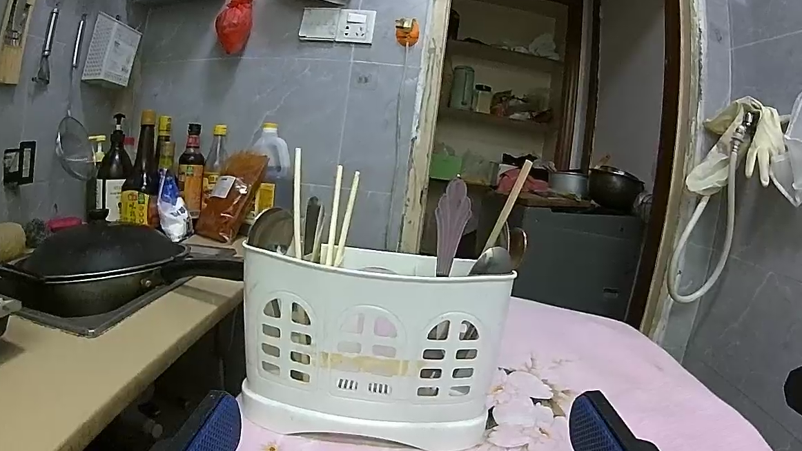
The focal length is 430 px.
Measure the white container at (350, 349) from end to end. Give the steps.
True size: about 17.5 cm
Endpoints: (245, 334), (496, 360)
Apparent size = sqrt((496 - 245)^2 + (360 - 334)^2) = 252 px
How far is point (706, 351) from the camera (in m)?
0.919
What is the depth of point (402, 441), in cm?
27.8
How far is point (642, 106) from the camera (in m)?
1.370
